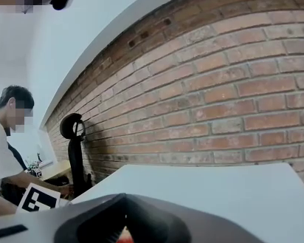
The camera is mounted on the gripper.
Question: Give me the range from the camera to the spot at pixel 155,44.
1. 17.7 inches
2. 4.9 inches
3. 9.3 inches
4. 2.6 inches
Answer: 1

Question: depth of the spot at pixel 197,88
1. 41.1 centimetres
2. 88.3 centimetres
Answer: 1

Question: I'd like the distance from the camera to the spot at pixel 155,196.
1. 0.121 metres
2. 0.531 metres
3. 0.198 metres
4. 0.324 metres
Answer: 4

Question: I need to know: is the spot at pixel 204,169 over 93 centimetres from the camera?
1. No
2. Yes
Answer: 1

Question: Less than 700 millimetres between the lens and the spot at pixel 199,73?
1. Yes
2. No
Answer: 1

